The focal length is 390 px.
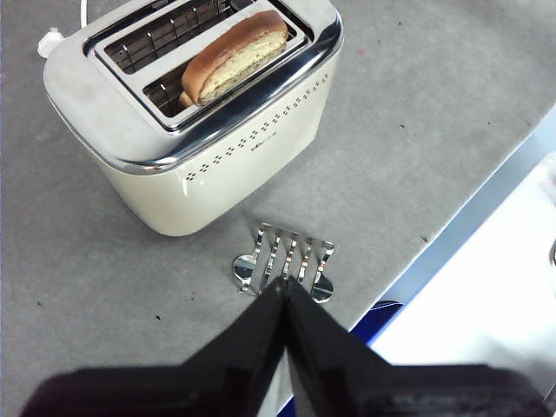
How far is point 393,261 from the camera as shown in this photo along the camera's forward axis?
1.536ft

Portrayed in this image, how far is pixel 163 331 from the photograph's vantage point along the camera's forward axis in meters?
0.417

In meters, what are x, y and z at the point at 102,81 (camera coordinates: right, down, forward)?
(-0.142, -0.100, 0.309)

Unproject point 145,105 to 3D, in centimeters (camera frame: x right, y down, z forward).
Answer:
(-10.6, -7.9, 30.3)

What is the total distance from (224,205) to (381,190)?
20.4 centimetres

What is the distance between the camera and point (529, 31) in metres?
0.632

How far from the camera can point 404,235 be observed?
0.481 m

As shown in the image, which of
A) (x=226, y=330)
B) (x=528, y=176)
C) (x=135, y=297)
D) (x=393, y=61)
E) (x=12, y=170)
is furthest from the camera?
(x=393, y=61)

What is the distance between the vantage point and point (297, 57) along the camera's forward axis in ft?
1.106

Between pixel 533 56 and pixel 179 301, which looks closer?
pixel 179 301

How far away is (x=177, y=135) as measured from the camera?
297mm

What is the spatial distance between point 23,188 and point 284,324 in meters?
0.466

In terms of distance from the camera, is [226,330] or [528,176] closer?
[226,330]

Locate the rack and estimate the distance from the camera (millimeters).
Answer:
(285,265), 454 millimeters

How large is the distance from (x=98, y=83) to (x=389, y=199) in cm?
34.7

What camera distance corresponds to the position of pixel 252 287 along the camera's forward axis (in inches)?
17.36

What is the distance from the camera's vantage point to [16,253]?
1.420 feet

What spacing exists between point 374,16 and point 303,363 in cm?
63.7
